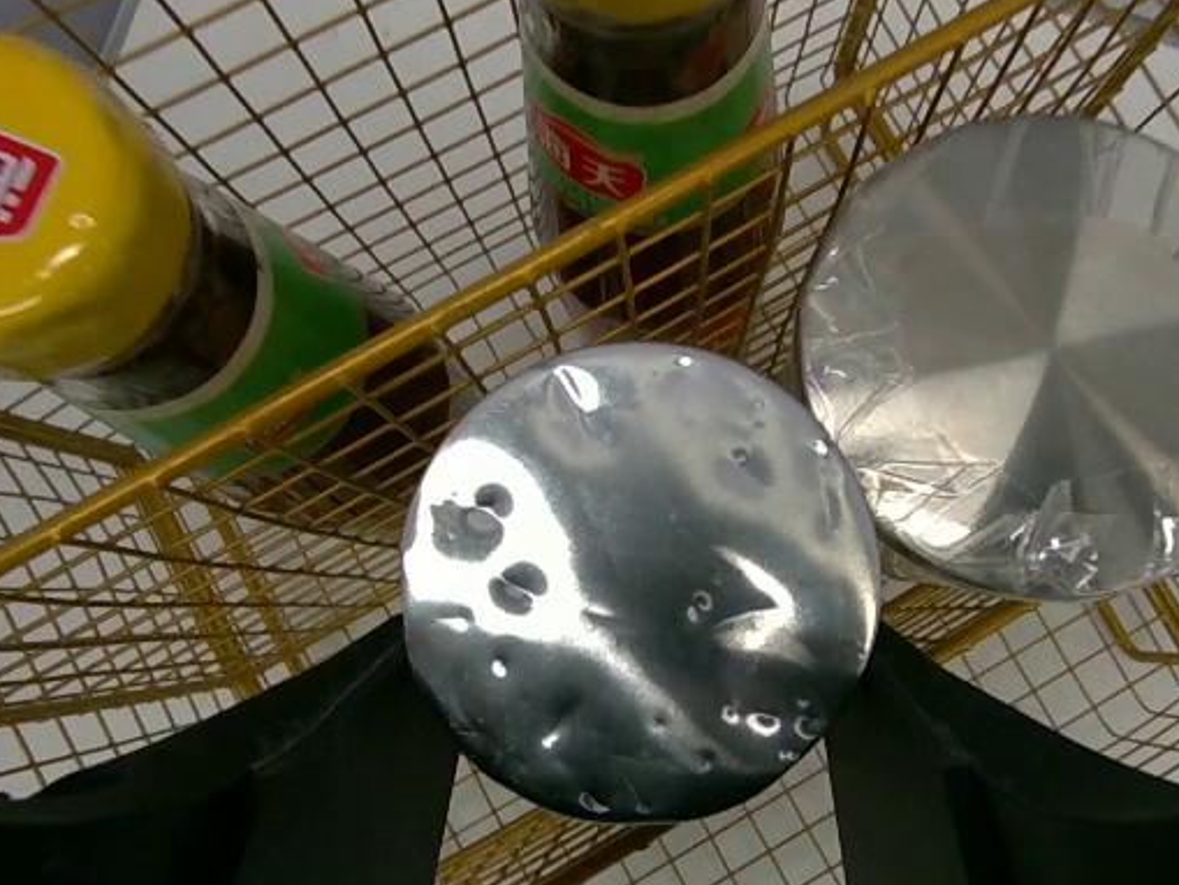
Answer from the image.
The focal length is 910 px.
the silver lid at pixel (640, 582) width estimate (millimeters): 56
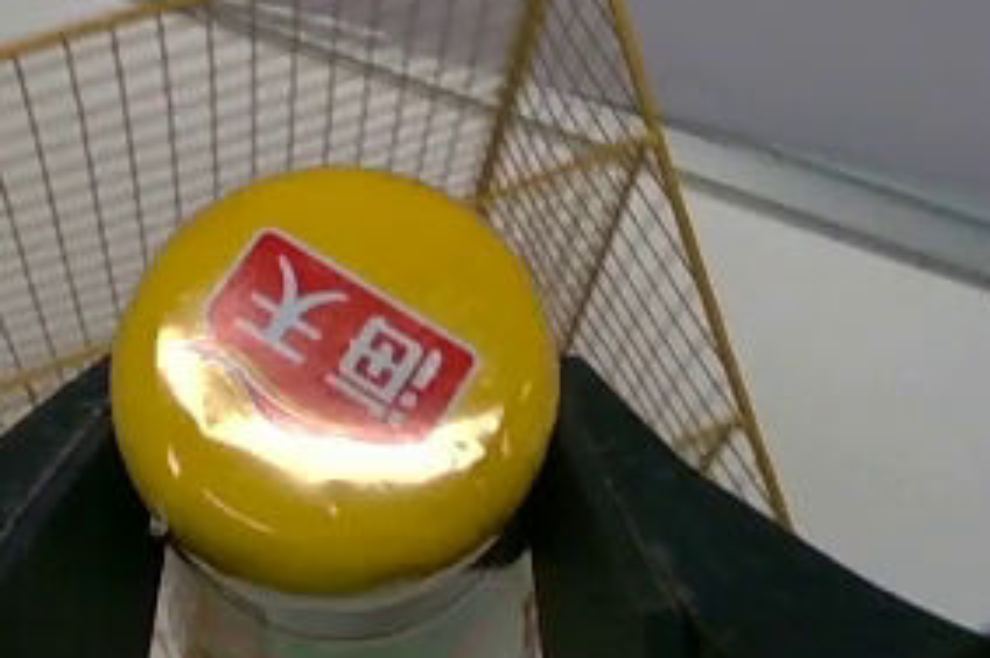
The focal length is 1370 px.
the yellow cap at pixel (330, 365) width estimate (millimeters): 36
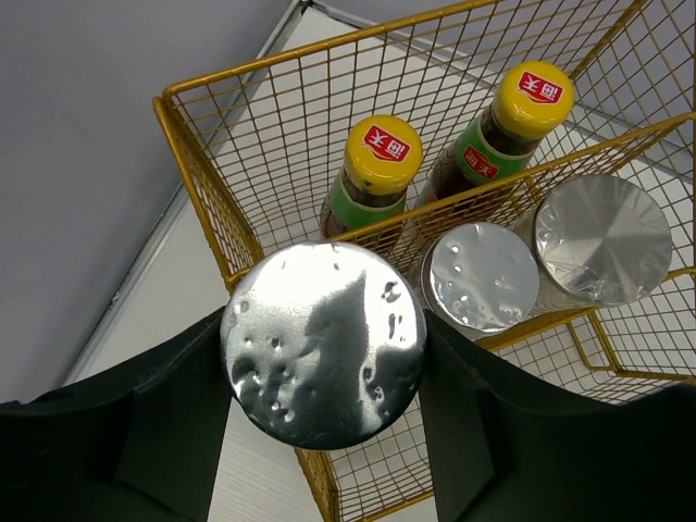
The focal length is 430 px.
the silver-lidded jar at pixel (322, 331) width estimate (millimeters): 53
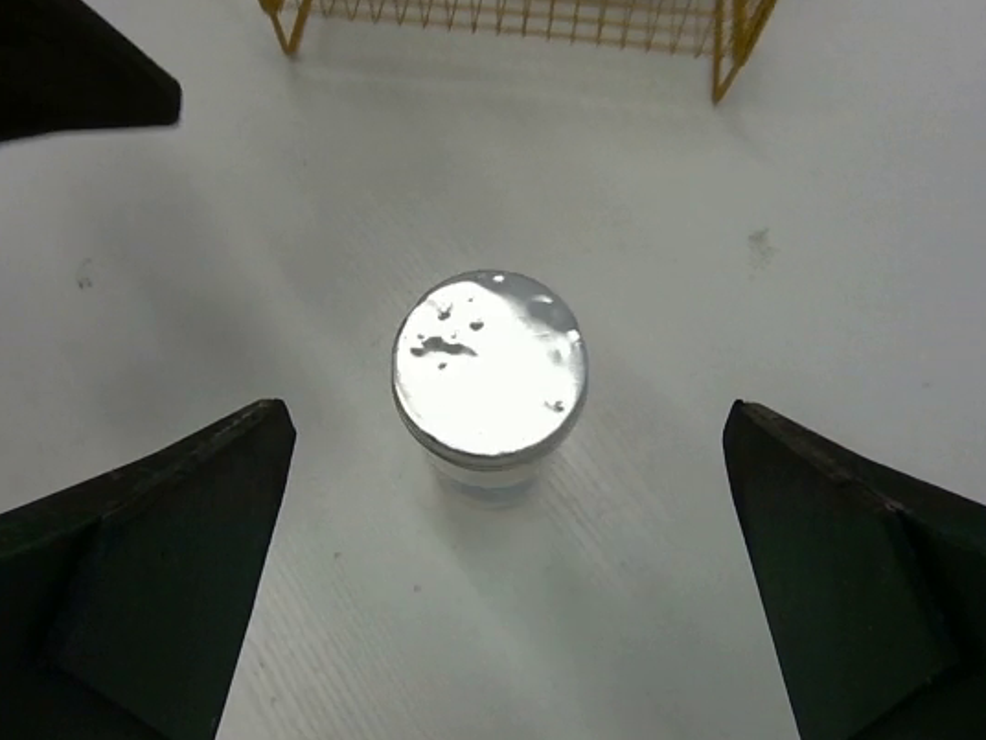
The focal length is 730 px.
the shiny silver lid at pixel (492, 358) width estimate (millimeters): 55
